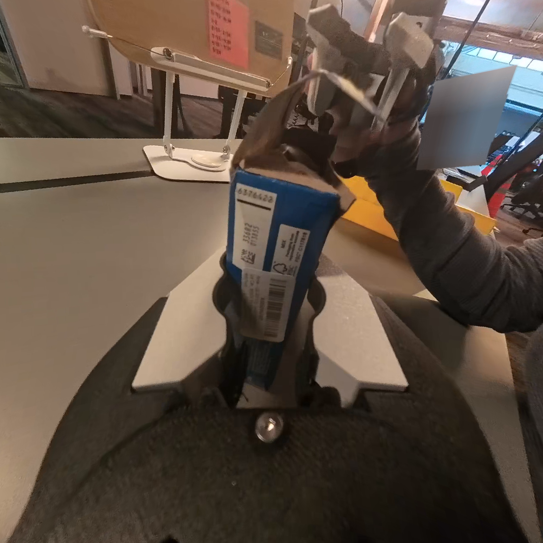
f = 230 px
Between the grey table at x=103, y=235 and the narrow blue box at x=282, y=223, the one that lies farther from the camera is the grey table.
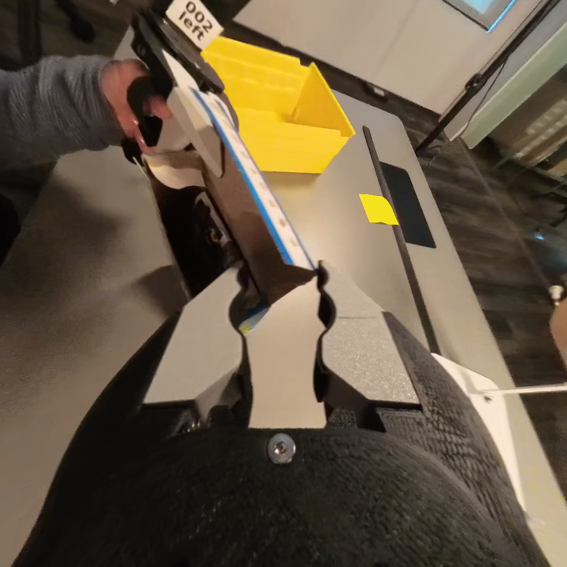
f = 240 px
Between the yellow sticky note at x=377, y=208 and the box at x=260, y=221, the one that lies farther from the camera is the yellow sticky note.
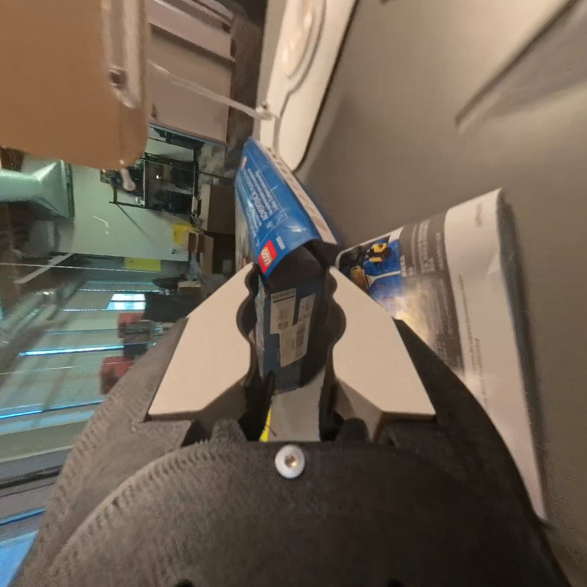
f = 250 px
Between the blue toy box at x=276, y=203 and the printed booklet at x=444, y=270, the one that lies farther from the camera is the blue toy box.
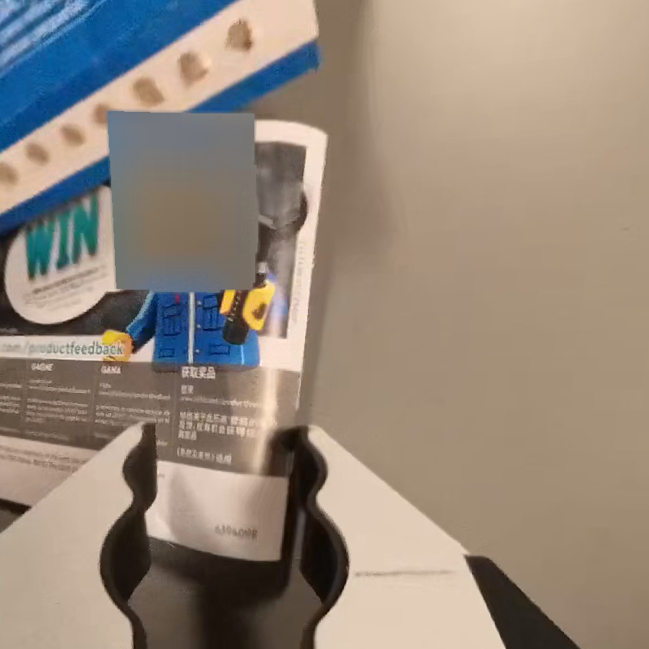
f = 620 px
Between the grey table at x=608, y=228 and the printed booklet at x=129, y=372, the one that lies farther from the camera is the printed booklet.
